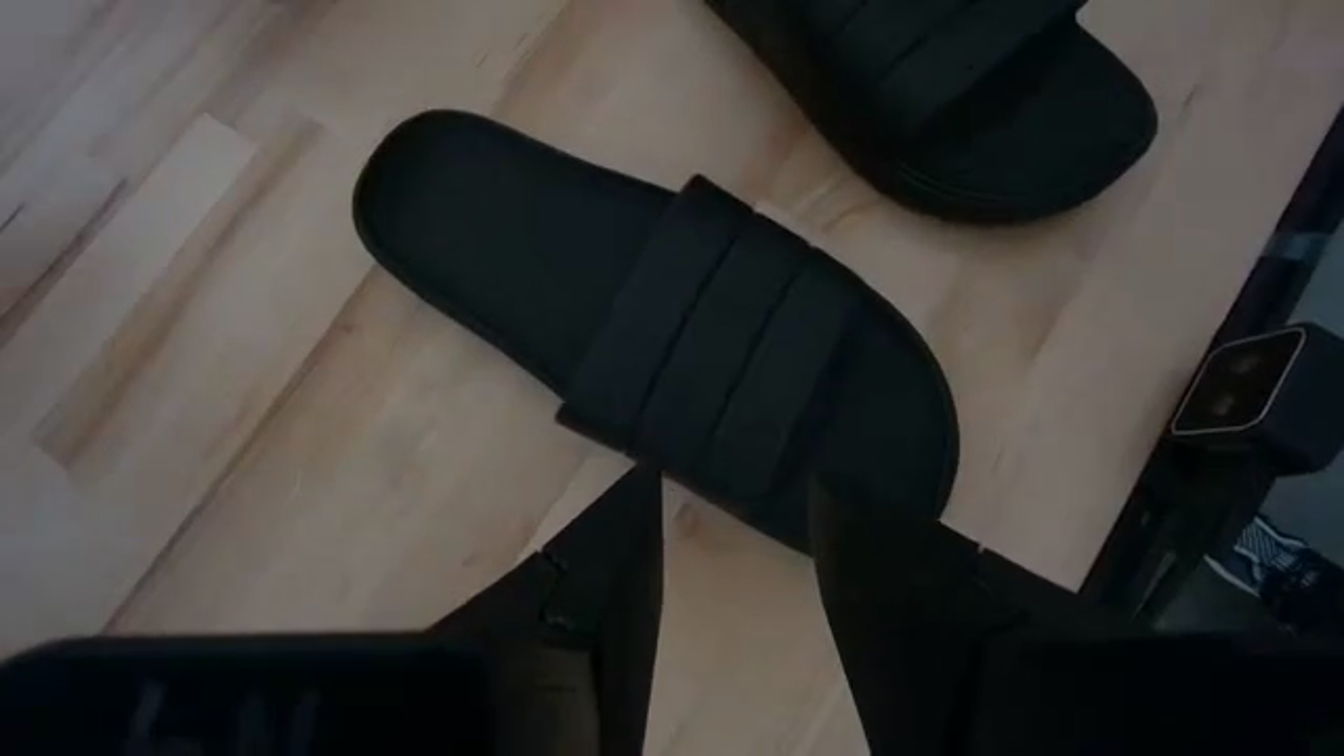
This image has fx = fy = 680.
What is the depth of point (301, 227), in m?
0.332
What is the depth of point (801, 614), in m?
0.278
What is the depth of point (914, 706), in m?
0.070
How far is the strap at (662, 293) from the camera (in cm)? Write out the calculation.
Actual size ≈ 10.3 cm
Edge pixels: (587, 433), (719, 189)
Size in pixels = sqrt((719 - 587)^2 + (433 - 189)^2) = 277 px
Distance from the camera = focal length * actual size / size in pixels = 680 * 10.3 / 277 = 25.3 cm
